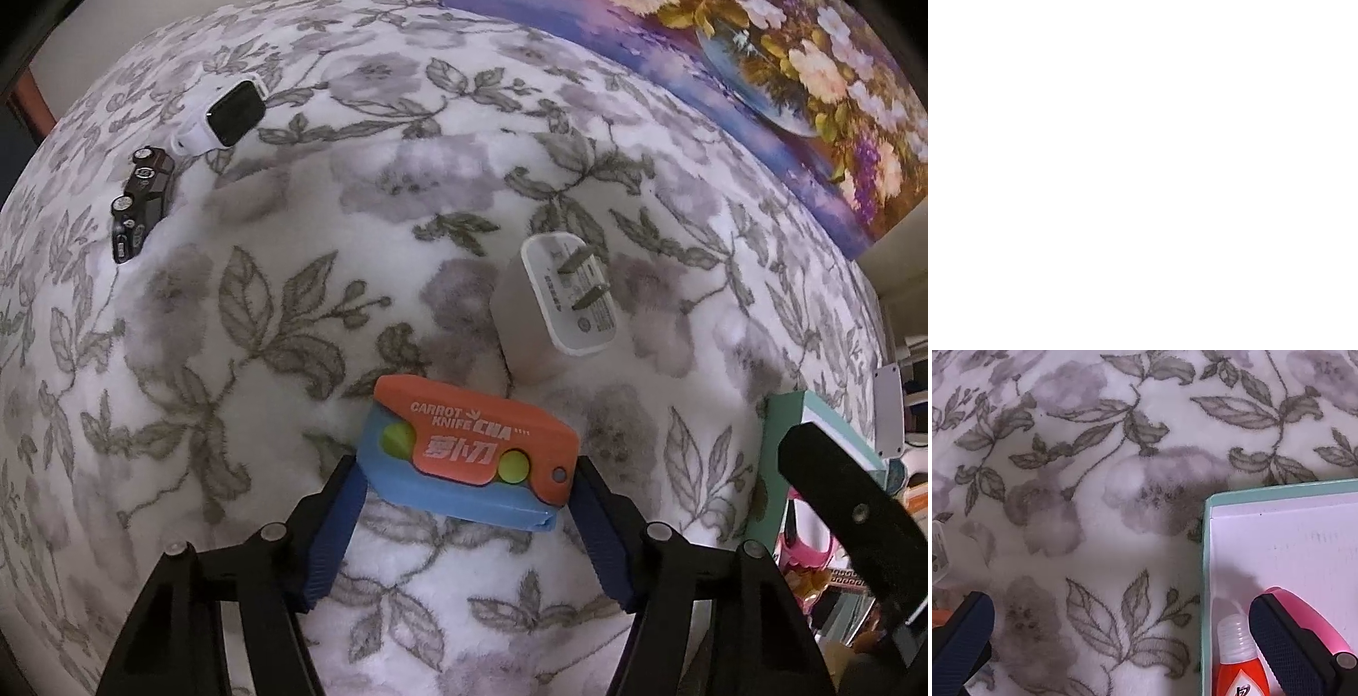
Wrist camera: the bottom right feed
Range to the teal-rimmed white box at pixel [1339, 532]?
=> Somewhere near 15.8 centimeters.
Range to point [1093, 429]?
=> Somewhere near 20.8 centimeters.
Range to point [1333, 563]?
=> Somewhere near 15.4 centimeters.
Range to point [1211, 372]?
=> Somewhere near 20.5 centimeters.
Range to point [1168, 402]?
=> Somewhere near 20.4 centimeters.
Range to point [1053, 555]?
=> Somewhere near 18.7 centimeters.
